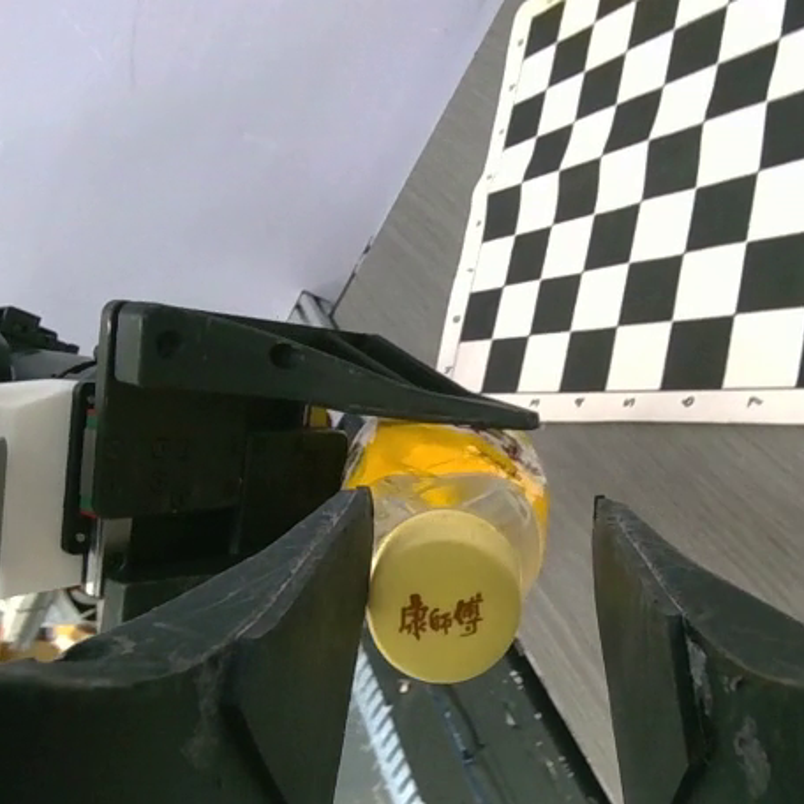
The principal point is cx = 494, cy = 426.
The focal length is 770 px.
Tell me where the yellow-orange plastic bottle is, measured from the fingertips: x, y, z in mm, camera axes x forward, y right, z down.

(45, -7, -3)

